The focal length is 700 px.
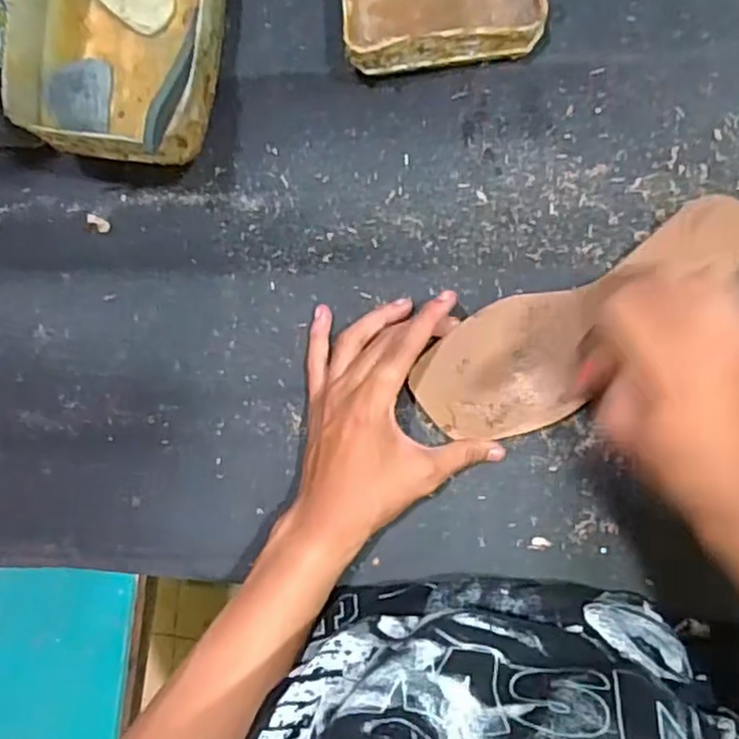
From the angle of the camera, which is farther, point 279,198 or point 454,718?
point 279,198

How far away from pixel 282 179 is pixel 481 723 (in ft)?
1.308

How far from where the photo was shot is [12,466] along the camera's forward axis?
1.716 ft

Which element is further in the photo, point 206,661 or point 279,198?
point 279,198

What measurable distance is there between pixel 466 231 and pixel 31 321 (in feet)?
1.070

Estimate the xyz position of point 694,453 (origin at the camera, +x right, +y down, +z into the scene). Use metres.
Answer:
(0.163, 0.042, 0.351)

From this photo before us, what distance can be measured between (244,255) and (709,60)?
1.121ft

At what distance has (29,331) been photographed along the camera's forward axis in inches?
20.52

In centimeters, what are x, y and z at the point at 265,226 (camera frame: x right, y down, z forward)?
(-7.8, -10.6, 53.0)

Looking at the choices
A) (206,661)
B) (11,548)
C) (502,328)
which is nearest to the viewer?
(206,661)

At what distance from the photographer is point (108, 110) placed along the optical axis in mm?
510

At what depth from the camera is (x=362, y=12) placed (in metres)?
0.490

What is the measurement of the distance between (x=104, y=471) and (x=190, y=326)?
12.3 cm

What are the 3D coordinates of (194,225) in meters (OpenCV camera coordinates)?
(-0.133, -0.109, 0.540)

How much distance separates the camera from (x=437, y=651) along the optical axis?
32.9cm

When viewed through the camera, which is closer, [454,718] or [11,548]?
[454,718]

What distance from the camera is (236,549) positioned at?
49.7 centimetres

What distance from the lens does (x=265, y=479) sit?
19.55 inches

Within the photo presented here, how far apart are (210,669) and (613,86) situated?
454mm

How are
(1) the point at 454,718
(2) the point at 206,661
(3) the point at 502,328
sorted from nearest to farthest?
1. (1) the point at 454,718
2. (2) the point at 206,661
3. (3) the point at 502,328

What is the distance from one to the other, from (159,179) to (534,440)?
1.127ft

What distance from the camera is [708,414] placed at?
13.61 inches

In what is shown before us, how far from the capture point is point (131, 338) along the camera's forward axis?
20.17 inches
